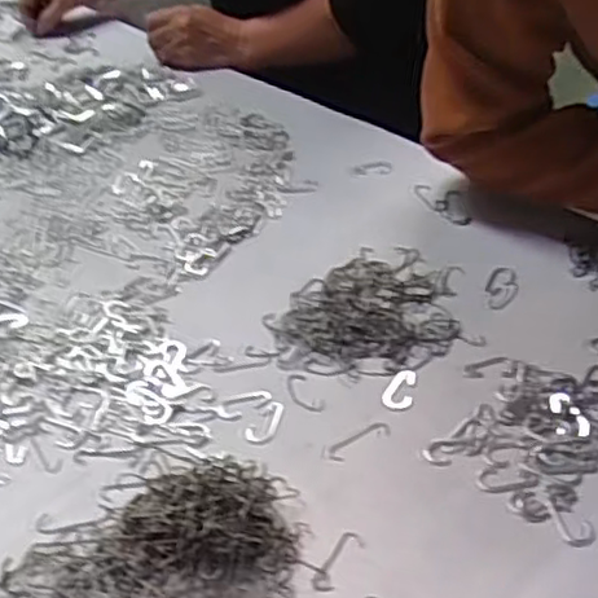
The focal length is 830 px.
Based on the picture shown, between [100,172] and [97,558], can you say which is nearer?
[97,558]

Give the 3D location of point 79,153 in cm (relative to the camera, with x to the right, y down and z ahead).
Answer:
(-22.7, -15.0, 86.8)

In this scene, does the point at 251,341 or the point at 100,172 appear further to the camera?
the point at 100,172

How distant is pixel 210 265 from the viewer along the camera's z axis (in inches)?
27.37

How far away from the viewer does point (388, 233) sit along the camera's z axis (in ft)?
2.310

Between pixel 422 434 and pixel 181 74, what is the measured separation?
0.612 meters

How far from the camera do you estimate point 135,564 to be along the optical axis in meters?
0.462

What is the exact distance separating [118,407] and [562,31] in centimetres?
41.8

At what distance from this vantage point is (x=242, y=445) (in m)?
0.537

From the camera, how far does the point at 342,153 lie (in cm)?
81.1

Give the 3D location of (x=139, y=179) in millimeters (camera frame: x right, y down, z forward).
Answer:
(-155, -116, 814)

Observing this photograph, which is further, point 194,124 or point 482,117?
point 194,124

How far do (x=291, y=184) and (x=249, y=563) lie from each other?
0.405 metres

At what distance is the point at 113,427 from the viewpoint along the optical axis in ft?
1.831

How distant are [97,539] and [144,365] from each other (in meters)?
0.156

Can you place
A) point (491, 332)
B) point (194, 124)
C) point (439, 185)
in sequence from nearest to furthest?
1. point (491, 332)
2. point (439, 185)
3. point (194, 124)

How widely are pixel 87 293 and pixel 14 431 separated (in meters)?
0.149

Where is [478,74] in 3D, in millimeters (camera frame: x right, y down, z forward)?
(136, -170, 643)

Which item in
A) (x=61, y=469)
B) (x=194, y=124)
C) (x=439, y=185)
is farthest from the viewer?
(x=194, y=124)

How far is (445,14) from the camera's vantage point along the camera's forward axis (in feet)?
2.019

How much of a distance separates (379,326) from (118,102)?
47.5cm

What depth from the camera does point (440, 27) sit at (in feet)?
2.066

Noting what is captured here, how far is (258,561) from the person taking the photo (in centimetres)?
46.5
